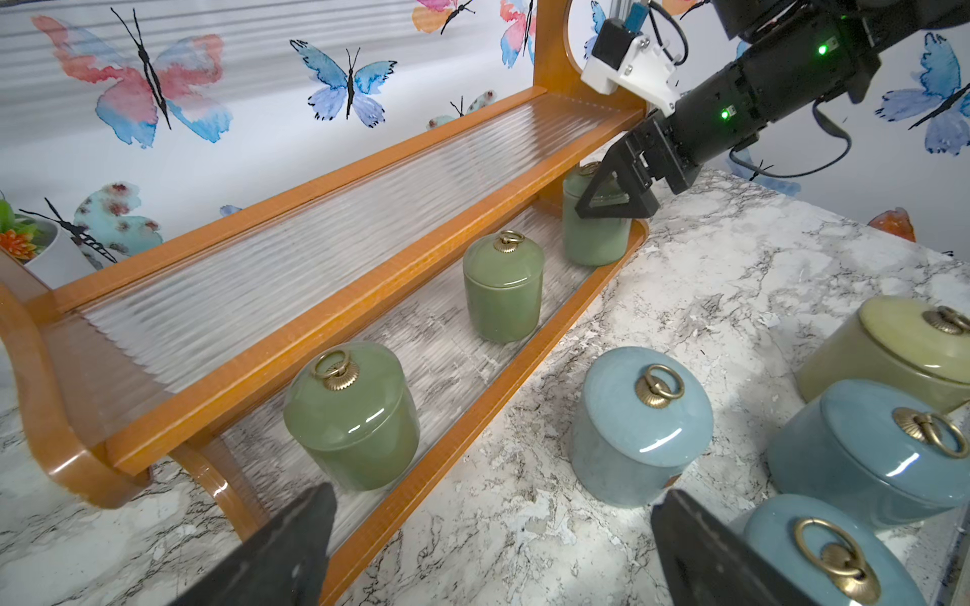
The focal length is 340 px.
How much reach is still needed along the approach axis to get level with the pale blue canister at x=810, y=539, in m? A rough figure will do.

approximately 0.04 meters

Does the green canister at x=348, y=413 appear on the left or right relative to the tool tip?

left

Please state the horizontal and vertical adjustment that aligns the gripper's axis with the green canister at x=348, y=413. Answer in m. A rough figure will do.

0.08 meters to the left, 0.05 meters down

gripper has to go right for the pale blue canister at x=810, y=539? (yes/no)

yes

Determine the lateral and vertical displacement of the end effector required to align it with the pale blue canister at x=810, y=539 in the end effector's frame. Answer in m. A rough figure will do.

0.16 meters to the right, 0.08 meters down

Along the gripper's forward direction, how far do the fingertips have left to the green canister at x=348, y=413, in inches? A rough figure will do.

approximately 4 inches

